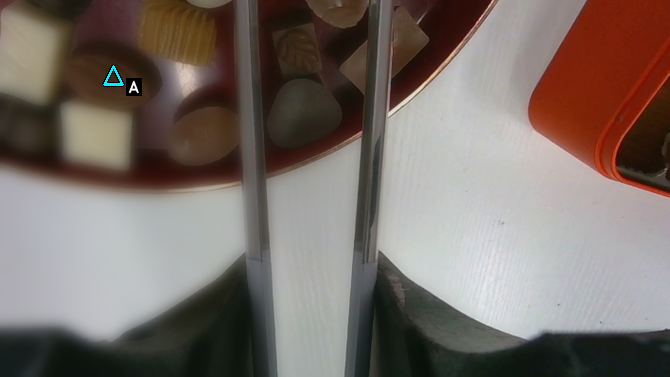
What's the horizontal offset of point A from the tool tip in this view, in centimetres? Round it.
8 centimetres to the left or so.
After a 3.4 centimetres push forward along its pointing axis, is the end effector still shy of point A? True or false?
True.
